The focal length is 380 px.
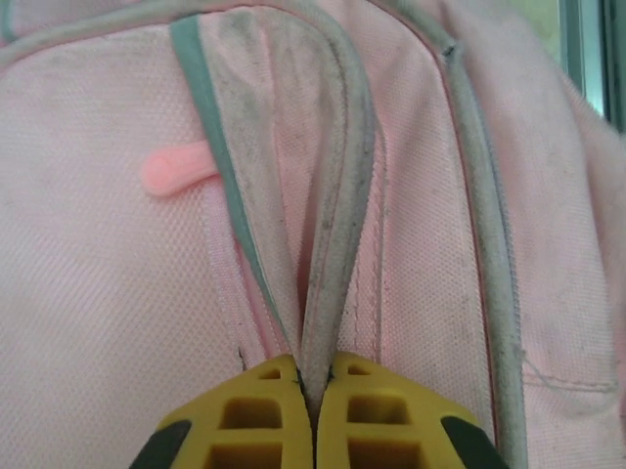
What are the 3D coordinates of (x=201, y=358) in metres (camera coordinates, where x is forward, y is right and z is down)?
(0.106, -0.030, 0.035)

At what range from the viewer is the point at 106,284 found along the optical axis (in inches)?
4.44

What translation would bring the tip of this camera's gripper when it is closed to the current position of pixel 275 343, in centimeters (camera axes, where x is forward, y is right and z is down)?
(0.5, -1.0, -0.5)

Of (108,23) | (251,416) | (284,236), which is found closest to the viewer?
(251,416)

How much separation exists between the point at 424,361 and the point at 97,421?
96 mm

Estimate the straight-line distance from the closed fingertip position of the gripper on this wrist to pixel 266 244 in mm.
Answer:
33

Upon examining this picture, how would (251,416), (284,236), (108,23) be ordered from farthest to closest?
(108,23) > (284,236) > (251,416)

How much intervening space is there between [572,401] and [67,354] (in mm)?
149

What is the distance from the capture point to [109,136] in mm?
119

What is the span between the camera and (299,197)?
0.099m

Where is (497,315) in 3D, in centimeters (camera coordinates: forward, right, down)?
(9.6, 4.8, 2.1)

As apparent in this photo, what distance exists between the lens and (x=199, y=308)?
0.107 meters

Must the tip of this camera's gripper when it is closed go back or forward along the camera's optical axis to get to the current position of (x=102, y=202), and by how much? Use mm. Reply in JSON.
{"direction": "forward", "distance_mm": 24}

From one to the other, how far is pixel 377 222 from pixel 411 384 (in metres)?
0.042

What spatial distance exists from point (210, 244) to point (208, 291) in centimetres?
1.3

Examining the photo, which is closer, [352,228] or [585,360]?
[352,228]

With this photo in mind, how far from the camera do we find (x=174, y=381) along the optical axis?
4.23 inches

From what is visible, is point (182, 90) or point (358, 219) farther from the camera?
point (182, 90)

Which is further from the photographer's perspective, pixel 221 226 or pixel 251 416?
pixel 221 226

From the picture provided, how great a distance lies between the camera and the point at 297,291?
92 mm

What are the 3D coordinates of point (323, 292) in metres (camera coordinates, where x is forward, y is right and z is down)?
(0.081, 0.003, 0.013)

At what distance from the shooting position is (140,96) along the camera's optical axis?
0.117m

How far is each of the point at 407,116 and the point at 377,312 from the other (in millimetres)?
54

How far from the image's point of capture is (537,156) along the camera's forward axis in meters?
0.120

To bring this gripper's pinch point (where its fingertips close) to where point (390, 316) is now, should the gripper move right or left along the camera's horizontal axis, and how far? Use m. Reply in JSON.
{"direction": "right", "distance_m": 0.020}

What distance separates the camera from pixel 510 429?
8.9 cm
